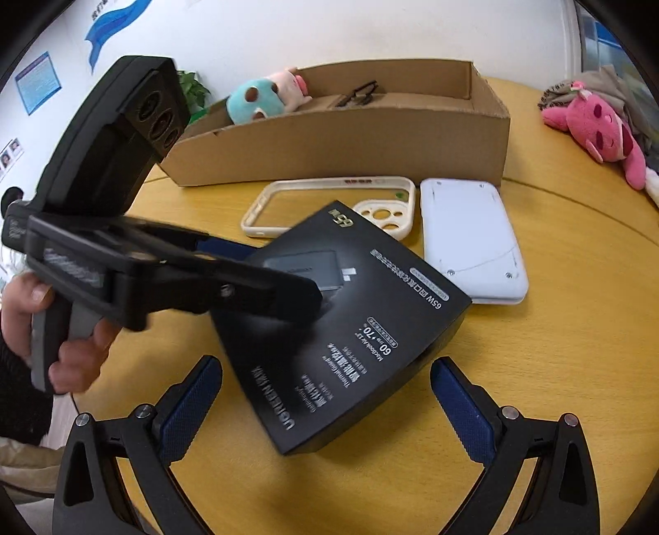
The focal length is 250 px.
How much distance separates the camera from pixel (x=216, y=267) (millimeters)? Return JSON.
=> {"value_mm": 82}
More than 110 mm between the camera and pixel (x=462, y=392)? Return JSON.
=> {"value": false}
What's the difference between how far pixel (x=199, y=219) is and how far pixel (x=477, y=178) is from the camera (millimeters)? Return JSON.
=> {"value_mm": 104}
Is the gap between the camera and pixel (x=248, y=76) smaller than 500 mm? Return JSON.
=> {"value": false}
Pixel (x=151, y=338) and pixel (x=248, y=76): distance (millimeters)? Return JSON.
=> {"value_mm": 1235}
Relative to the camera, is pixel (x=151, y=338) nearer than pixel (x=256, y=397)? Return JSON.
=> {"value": false}
